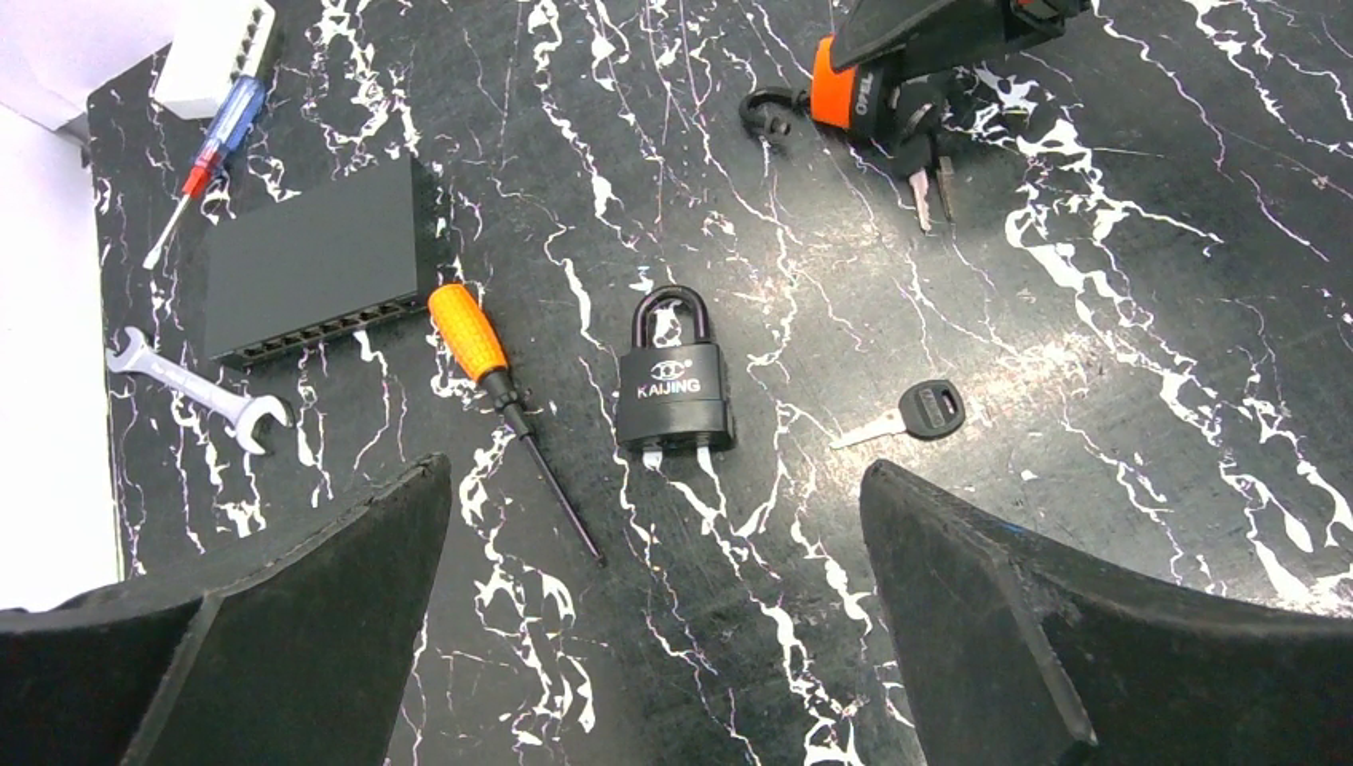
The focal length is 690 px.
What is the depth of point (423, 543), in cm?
13.5
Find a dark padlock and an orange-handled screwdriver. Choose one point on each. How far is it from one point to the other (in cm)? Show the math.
Dark padlock: at (674, 414), depth: about 33.2 cm
Orange-handled screwdriver: at (458, 315), depth: about 38.8 cm
Difference across the image: about 13.2 cm
Depth difference = 38.8 - 33.2 = 5.6 cm
Total distance = sqrt(difference across the image^2 + depth difference^2) = sqrt(13.2^2 + 5.6^2) = 14.3 cm
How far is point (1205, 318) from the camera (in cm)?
30.4
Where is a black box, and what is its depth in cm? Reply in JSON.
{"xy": [321, 264], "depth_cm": 42.8}
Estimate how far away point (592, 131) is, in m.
0.429
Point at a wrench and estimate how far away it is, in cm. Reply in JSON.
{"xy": [138, 359], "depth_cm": 47.9}
